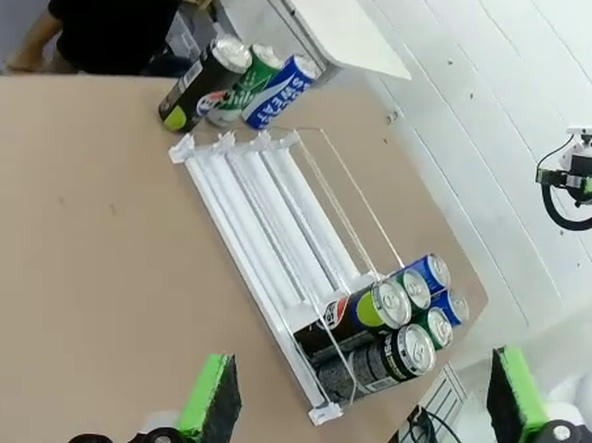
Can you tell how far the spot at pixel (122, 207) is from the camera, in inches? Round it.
19 in.
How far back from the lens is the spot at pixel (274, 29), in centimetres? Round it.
I'd say 233 cm.
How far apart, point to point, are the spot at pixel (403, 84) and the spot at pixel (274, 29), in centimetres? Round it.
Estimated: 77 cm.
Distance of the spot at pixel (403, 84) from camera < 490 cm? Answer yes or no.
yes
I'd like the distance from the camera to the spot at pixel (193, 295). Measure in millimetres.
About 502 mm from the camera.
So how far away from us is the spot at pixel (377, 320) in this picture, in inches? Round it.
It's roughly 19 in from the lens.
